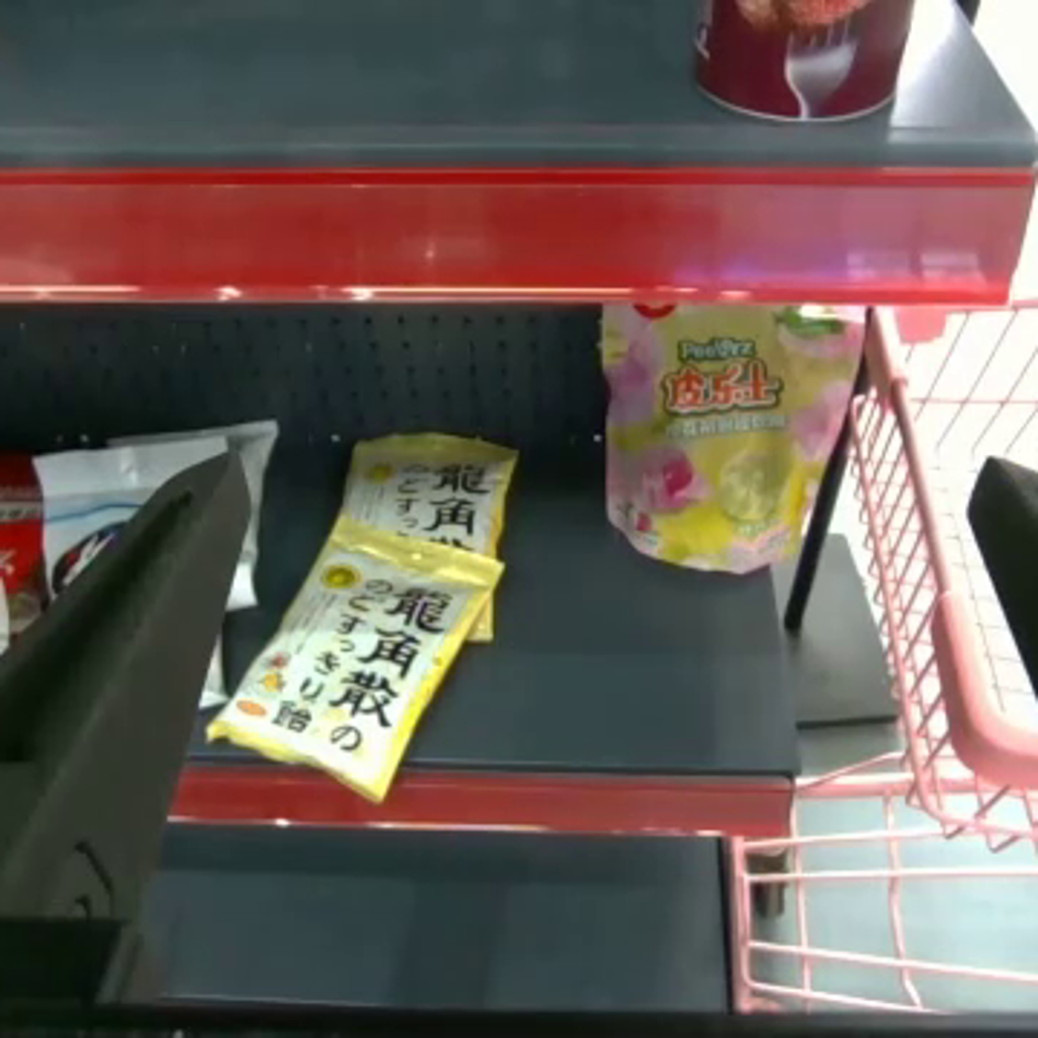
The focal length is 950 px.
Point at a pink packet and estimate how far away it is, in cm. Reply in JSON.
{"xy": [728, 419], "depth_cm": 64.2}
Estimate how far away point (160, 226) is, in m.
0.29
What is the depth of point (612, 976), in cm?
89.0
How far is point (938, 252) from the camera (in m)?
0.29
